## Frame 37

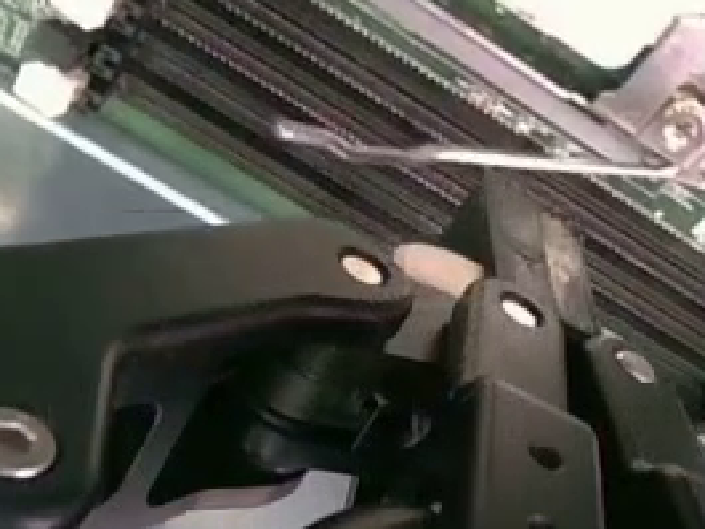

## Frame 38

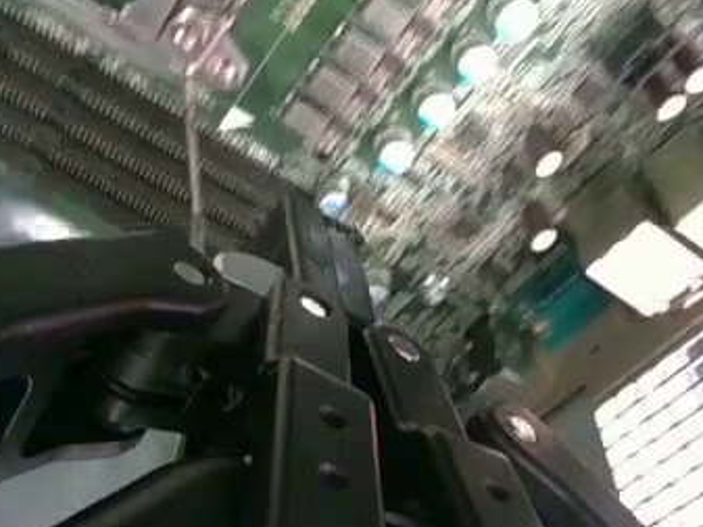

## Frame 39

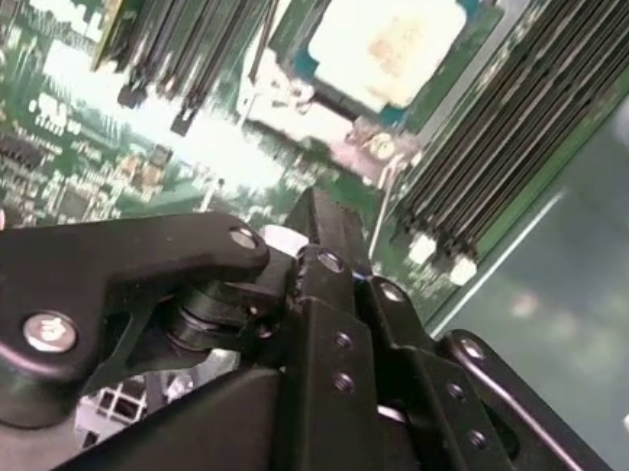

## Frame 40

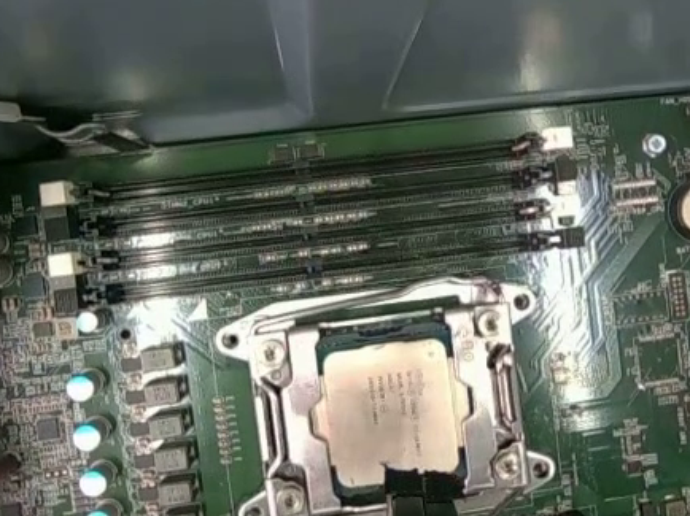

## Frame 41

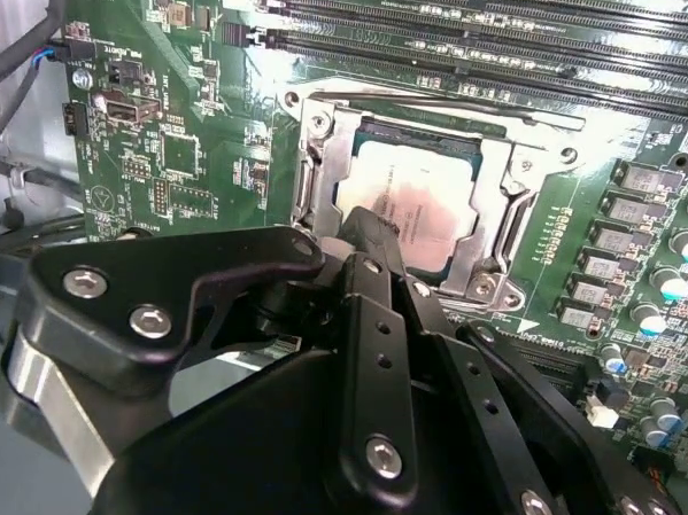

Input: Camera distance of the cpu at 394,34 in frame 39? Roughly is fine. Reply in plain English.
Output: Approximately 0.20 m.
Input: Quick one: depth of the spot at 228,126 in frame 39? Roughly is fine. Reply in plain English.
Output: Depth: 0.22 m.
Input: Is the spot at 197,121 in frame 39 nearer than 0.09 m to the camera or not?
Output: No
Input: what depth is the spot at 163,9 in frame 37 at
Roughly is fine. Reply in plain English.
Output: 0.19 m or so.
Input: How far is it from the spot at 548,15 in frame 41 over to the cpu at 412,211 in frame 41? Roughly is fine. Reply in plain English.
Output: Estimated: 0.07 m.
